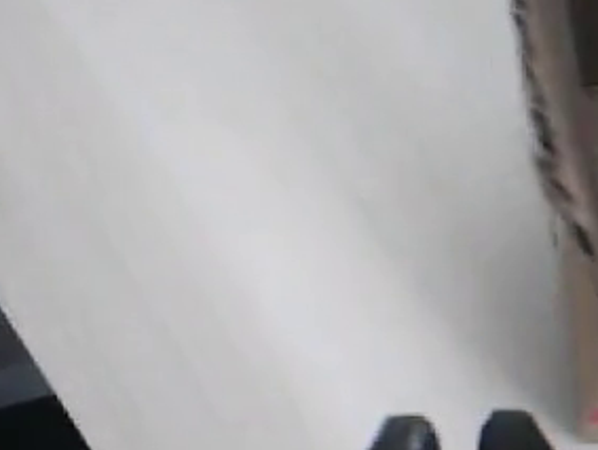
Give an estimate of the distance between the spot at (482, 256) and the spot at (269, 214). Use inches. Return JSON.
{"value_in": 3.3}
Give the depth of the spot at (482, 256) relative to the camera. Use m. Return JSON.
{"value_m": 0.383}
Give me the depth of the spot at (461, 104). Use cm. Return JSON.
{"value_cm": 40.2}
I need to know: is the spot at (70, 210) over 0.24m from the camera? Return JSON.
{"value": true}
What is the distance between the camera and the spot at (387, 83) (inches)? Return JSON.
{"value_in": 16.2}
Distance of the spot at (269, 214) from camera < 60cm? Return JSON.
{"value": true}
